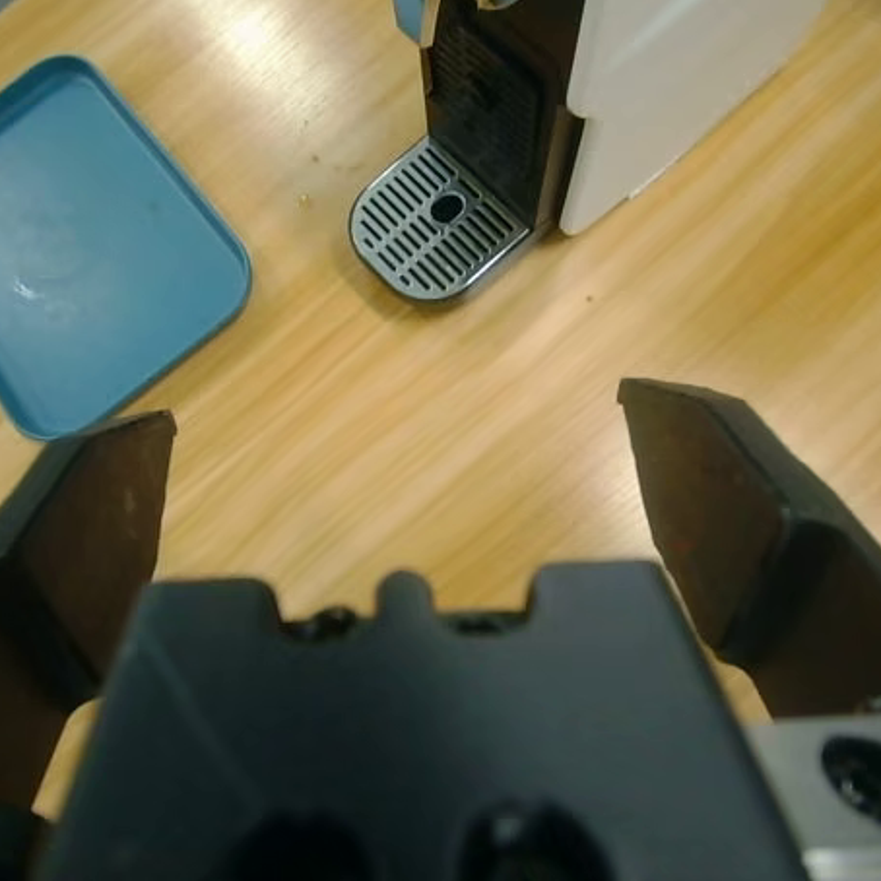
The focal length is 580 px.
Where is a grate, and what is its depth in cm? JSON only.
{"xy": [431, 231], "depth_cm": 31.1}
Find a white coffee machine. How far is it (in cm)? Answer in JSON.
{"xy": [577, 66], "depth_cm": 19.9}
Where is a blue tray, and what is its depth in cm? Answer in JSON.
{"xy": [78, 261], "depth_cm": 36.0}
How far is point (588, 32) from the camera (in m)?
0.18
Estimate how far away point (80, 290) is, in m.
0.36
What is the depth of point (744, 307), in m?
0.31
